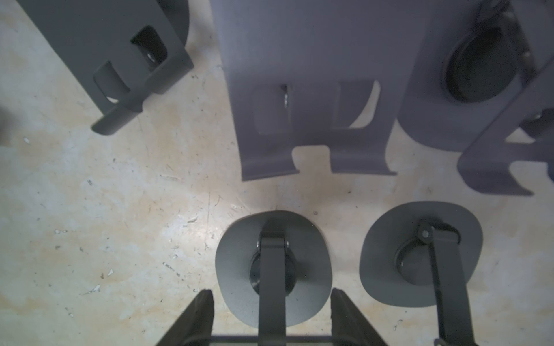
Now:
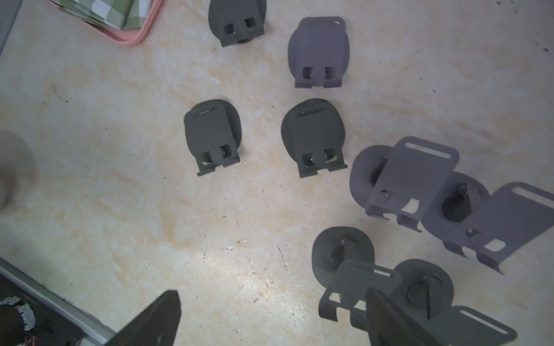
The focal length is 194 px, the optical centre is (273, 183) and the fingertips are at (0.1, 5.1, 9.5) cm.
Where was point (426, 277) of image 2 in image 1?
[428, 234]
